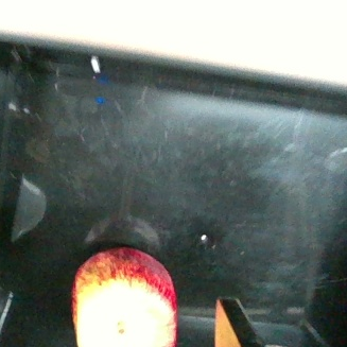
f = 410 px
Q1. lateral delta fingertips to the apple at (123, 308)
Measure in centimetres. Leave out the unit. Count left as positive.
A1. -1.2

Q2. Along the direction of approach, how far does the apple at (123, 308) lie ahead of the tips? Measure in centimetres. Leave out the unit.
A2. 7.4

